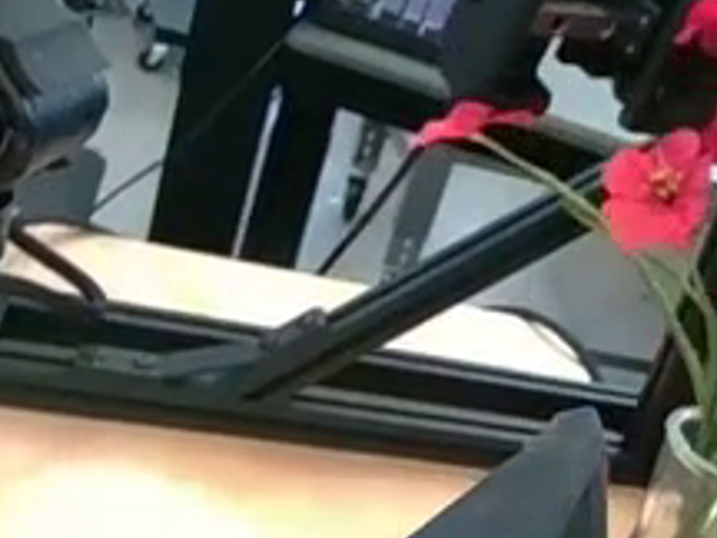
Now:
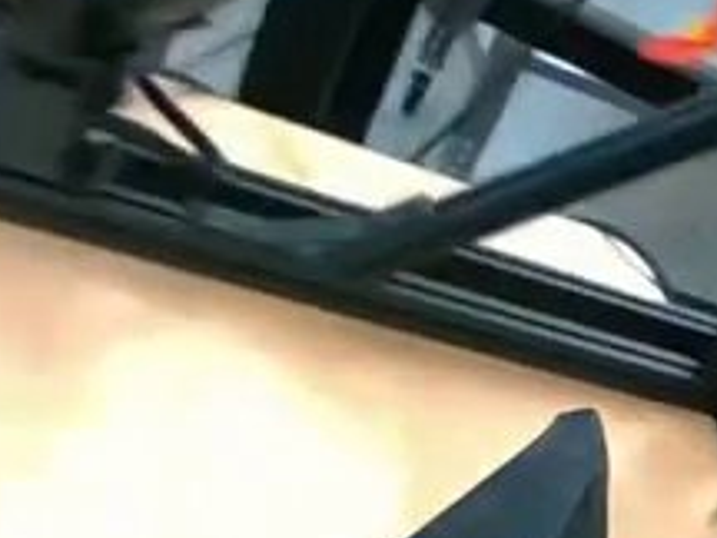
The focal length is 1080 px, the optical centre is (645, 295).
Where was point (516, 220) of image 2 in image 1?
[410, 319]
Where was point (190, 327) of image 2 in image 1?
[86, 471]
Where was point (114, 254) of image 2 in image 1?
[3, 407]
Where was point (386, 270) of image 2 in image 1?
[290, 387]
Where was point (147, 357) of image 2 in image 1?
[41, 508]
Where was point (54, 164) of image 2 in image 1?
out of view
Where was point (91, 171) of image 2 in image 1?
out of view
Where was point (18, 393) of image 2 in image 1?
out of view
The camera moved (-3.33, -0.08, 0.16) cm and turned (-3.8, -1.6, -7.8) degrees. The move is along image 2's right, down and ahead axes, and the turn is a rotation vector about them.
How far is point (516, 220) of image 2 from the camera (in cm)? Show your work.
Match in image 1: (410, 319)
Lens distortion: small
Without the rotation = (410, 319) rotated by (3.8, 1.6, 7.8) degrees = (445, 218)
Disparity in x = 445 - 516 = -71 px
Pixels from centre = 445 - 645 = -200 px
Depth = (focal length × move right - pixels from centre × move ahead) / disparity = (1080 × (-3.33) - (-200) × 0.16) / (-71) = (-3596.4 - (-32)) / (-71) = -3564.4 / (-71) = 50.2 cm
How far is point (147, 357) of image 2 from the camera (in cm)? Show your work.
Match in image 1: (41, 508)
Lens distortion: too large to triangulate
Estimated depth ≈ 42.0 cm
